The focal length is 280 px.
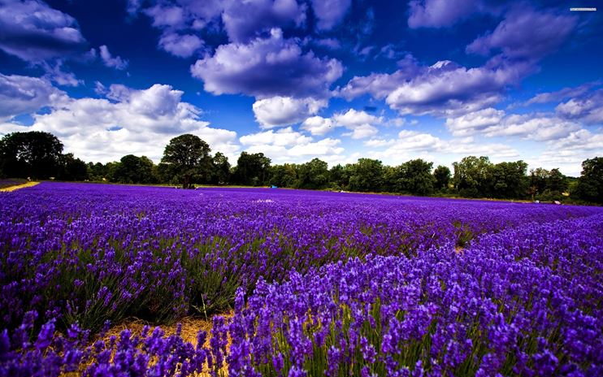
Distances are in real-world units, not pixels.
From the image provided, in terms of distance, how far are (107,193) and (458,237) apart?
38.3ft

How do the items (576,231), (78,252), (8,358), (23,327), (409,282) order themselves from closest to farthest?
(8,358)
(23,327)
(409,282)
(78,252)
(576,231)

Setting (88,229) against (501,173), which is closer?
(88,229)

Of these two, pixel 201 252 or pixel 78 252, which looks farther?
pixel 201 252

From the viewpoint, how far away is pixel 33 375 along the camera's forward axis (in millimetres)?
810

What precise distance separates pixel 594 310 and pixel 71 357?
2.56 meters

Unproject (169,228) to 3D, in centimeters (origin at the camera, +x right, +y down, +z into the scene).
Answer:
(-165, 51, 347)

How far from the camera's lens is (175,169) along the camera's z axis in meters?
31.3

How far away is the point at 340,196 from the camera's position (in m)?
22.1

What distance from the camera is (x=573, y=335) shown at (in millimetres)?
1046

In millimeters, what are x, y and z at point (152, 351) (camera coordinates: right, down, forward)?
(-611, 669, 1138)

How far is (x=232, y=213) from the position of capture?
5.87 m

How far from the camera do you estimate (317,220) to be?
5.14 metres

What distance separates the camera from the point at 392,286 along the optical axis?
1.73m

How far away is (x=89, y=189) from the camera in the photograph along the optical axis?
48.1 feet

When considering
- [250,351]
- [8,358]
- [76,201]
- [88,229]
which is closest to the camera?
[8,358]

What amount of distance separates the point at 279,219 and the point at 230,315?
242cm

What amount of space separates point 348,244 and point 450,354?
2.86 meters

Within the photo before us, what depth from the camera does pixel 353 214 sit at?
20.1 ft

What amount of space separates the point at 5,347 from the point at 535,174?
199 ft

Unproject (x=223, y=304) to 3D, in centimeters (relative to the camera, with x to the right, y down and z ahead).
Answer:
(-72, 107, 256)

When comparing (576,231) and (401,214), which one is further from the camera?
(401,214)

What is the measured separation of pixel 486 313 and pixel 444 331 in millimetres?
217
